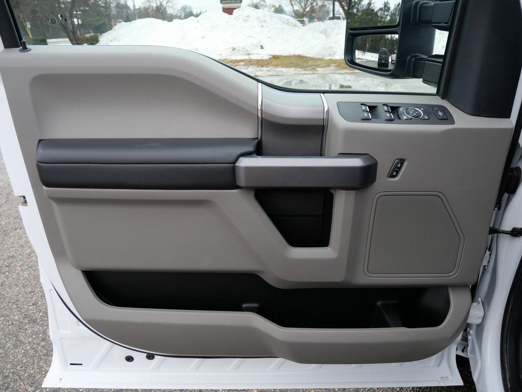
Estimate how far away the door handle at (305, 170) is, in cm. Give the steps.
Opposite edges: (235, 171), (376, 171)
Physical span ≈ 26.3 cm
Span in the image = 376 - 235 = 141 px
Focal length ≈ 360 px
Depth = focal length · physical span / span in the image = 360 · 26.3 / 141 = 67.1 cm
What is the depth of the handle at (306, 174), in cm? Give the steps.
Opposite edges: (235, 171), (376, 171)
Physical span ≈ 26.2 cm
Span in the image = 376 - 235 = 141 px
Depth = focal length · physical span / span in the image = 360 · 26.2 / 141 = 66.9 cm
